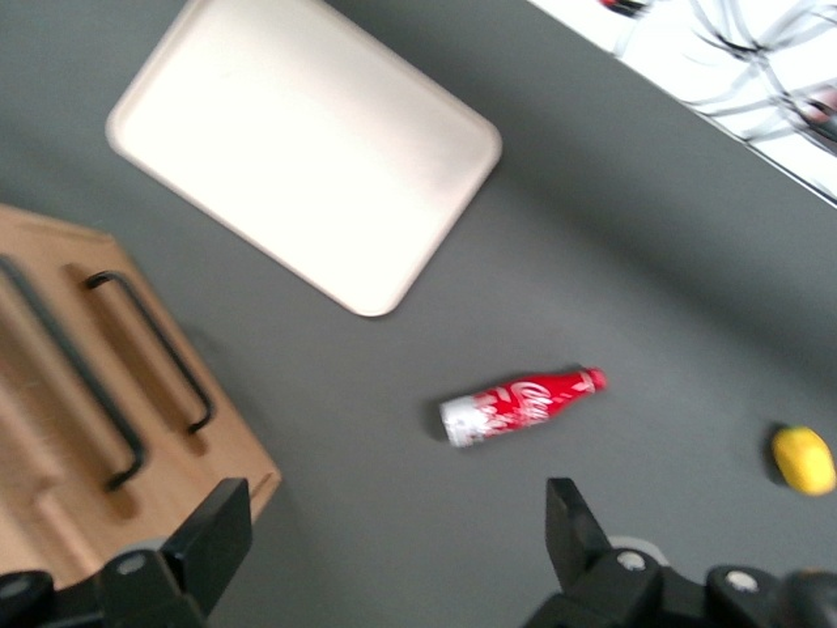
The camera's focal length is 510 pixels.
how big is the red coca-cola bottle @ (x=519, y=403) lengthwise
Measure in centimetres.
19.5
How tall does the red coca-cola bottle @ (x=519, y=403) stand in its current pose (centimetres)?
4.6
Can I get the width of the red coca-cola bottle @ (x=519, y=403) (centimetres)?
5.4
